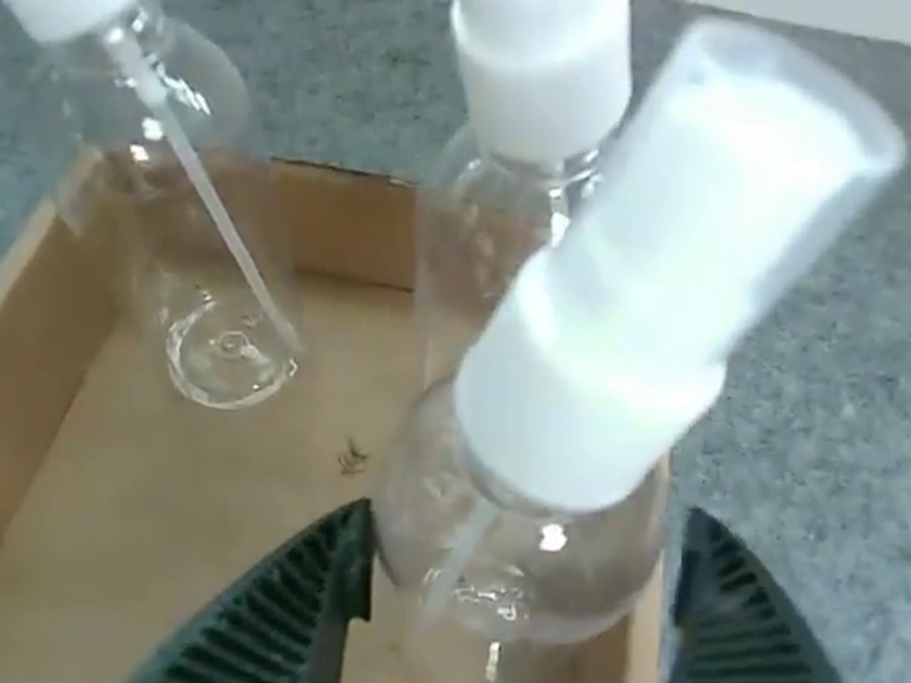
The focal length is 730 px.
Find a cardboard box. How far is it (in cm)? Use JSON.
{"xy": [91, 504], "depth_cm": 18.5}
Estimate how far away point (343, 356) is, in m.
0.21
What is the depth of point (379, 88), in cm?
26.3
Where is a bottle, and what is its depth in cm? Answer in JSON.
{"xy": [152, 99], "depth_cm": 12.2}
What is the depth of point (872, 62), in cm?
28.0
